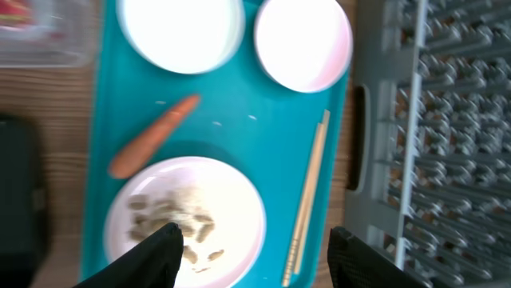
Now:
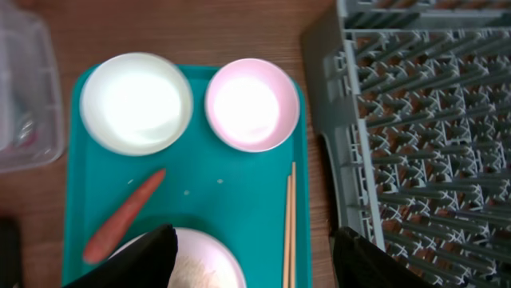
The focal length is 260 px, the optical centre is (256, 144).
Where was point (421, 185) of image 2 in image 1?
[440, 154]
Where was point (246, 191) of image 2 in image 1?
[276, 132]
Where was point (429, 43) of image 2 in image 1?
[490, 7]
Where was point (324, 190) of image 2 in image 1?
[350, 143]
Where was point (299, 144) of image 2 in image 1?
[336, 93]
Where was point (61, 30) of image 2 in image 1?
out of view
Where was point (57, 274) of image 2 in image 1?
[80, 185]
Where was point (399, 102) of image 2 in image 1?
[443, 66]
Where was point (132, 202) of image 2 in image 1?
[164, 123]
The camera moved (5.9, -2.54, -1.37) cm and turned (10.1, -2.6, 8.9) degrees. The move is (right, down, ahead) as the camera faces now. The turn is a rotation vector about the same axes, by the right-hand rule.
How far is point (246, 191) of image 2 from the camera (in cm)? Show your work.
Match in image 1: (276, 132)
Lens distortion: small
Corrected for the turn = (276, 132) rotated by (-10.1, 2.6, -8.9) degrees = (290, 174)
Shift in x = 290 - 246 = 44 px
Pixels from centre = 290 - 256 = 34 px
Depth = (focal length * move right - pixels from centre * move ahead) / shift = (260 * 5.9 - 34 * (-1.37)) / 44 = (1534 - (-46.58)) / 44 = 1580.58 / 44 = 35.9 cm
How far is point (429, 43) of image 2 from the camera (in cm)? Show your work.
Match in image 1: (490, 7)
Lens distortion: small
Corrected for the turn = (490, 7) rotated by (-10.1, 2.6, -8.9) degrees = (471, 24)
Shift in x = 471 - 429 = 42 px
Pixels from centre = 471 - 256 = 215 px
Depth = (focal length * move right - pixels from centre * move ahead) / shift = (260 * 5.9 - 215 * (-1.37)) / 42 = (1534 - (-294.55)) / 42 = 1828.55 / 42 = 43.5 cm
